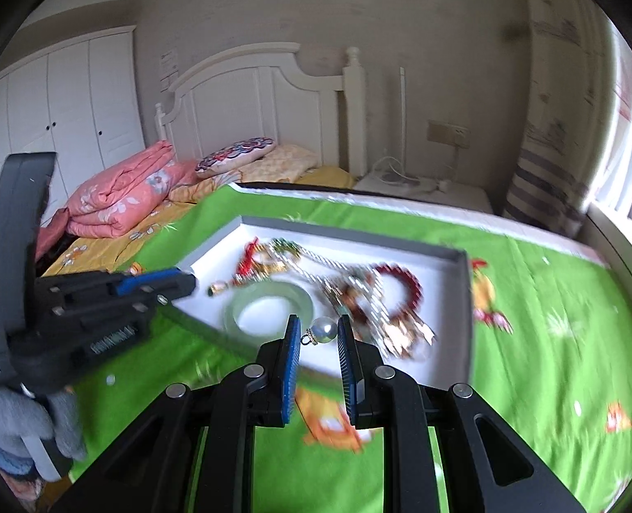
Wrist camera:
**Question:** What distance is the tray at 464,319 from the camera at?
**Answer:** about 18 cm

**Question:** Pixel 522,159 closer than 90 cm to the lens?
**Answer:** yes

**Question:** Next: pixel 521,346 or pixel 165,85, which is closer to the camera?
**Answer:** pixel 521,346

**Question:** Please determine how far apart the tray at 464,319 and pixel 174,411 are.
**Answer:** about 21 cm

